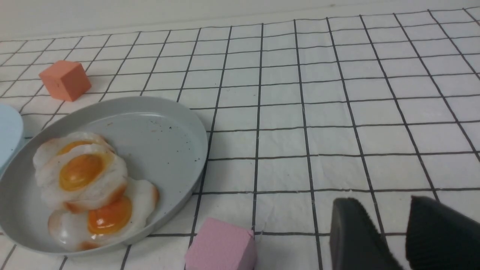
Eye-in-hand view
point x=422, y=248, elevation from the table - 13.5cm
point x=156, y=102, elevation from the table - 1.6cm
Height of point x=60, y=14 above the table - 2.9cm
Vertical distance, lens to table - 23.5cm
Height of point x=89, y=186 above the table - 1.9cm
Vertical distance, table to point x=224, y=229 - 3.5cm
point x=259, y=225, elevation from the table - 0.0cm
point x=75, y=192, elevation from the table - 1.7cm
